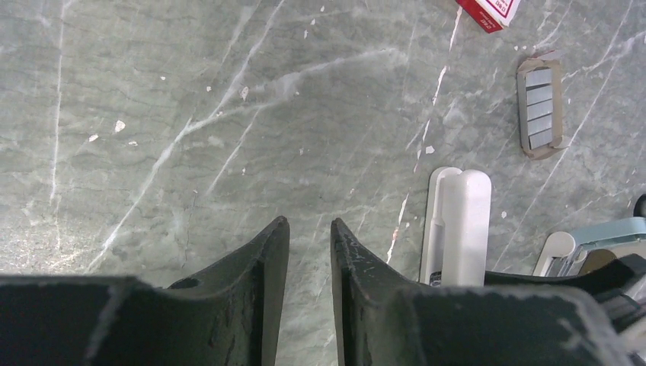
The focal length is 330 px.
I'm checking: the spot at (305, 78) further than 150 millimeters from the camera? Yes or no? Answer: yes
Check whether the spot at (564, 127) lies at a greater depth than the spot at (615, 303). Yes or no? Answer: yes
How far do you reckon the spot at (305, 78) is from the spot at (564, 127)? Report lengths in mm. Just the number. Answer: 276
